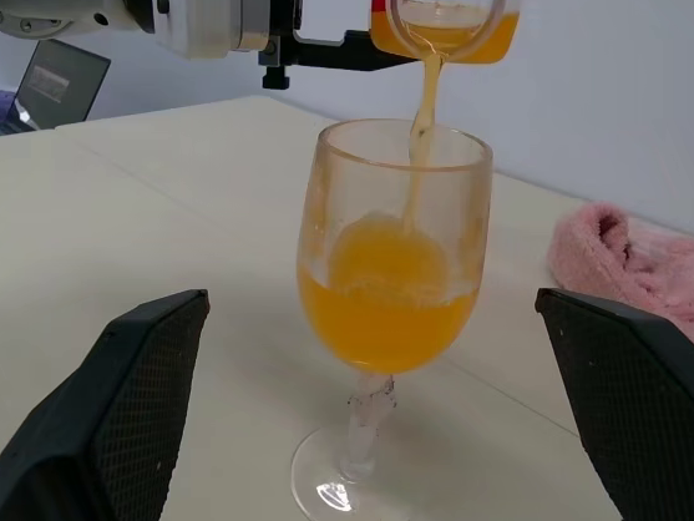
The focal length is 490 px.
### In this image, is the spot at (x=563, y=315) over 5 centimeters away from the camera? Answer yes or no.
yes

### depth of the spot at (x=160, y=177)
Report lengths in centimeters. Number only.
55

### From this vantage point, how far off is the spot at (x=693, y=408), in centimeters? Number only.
6

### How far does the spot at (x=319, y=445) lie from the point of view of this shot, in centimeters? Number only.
26

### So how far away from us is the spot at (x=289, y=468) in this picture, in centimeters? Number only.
25

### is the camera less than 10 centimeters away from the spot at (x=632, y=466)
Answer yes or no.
yes

